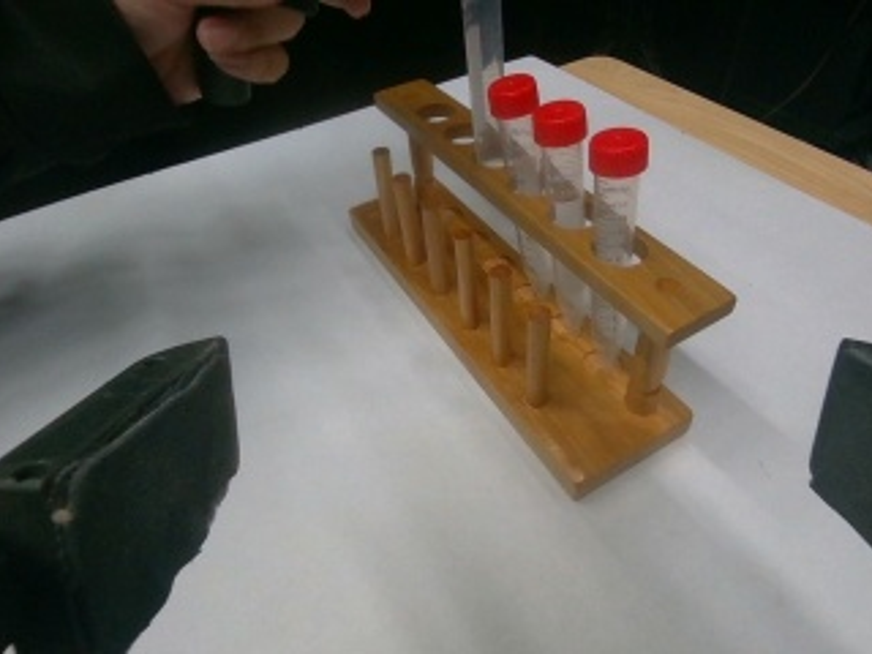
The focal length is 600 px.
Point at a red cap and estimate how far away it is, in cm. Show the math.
Position in the image: (617, 159)
Endpoints: (589, 152), (647, 152)
Size in the image = 647 - 589 = 58 px
Actual size ≈ 2.0 cm
Depth = focal length * actual size / size in the image = 600 * 2.0 / 58 = 20.7 cm
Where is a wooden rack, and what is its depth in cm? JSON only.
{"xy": [592, 412], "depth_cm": 27.0}
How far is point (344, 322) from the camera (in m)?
0.34
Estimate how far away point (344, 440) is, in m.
0.28
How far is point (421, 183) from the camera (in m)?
0.39
